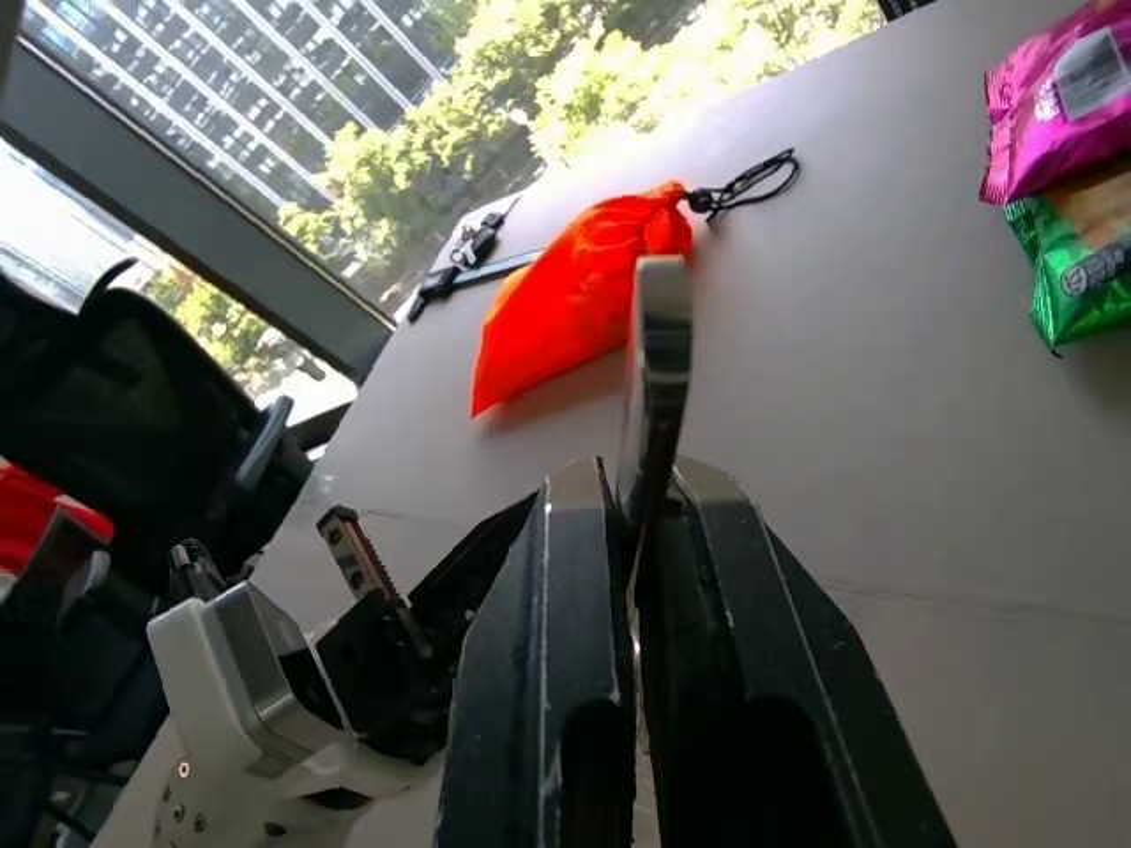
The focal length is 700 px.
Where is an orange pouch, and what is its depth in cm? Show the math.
Location: (559, 310)
Edges: (472, 391), (677, 212)
Apparent span = √((677 - 472)² + (391 - 212)²) = 272 px
Real span ≈ 19.4 cm
Depth = focal length · real span / apparent span = 700 · 19.4 / 272 = 49.9 cm
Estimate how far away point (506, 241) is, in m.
0.73
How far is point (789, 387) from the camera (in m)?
0.35
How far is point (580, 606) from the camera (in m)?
0.06
